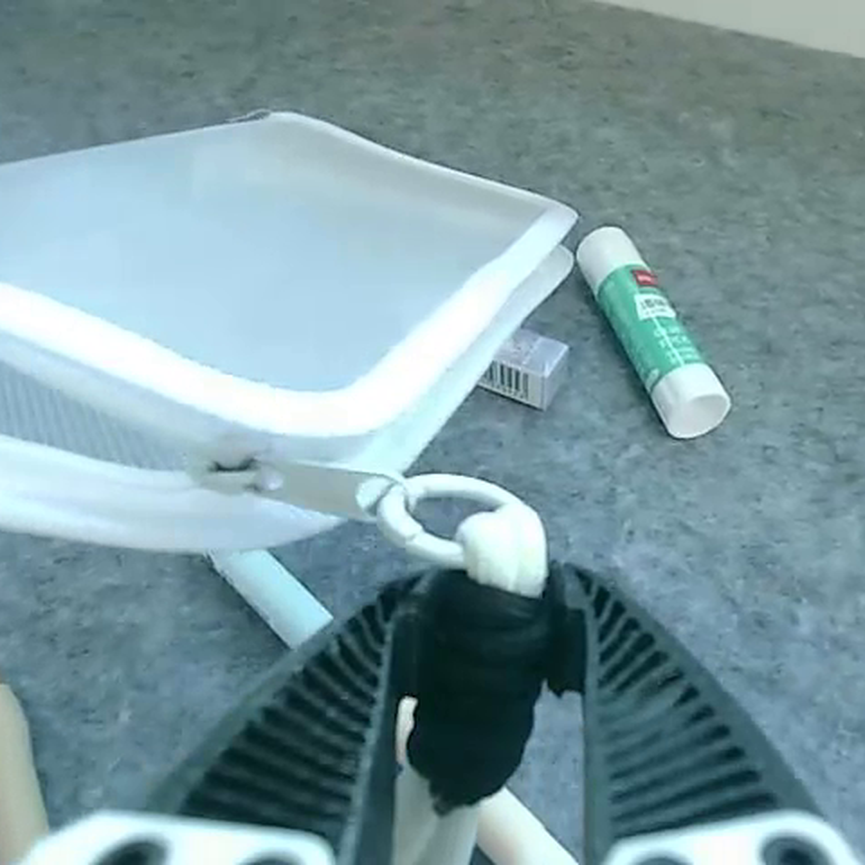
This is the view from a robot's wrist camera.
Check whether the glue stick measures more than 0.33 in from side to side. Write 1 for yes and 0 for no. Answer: 1
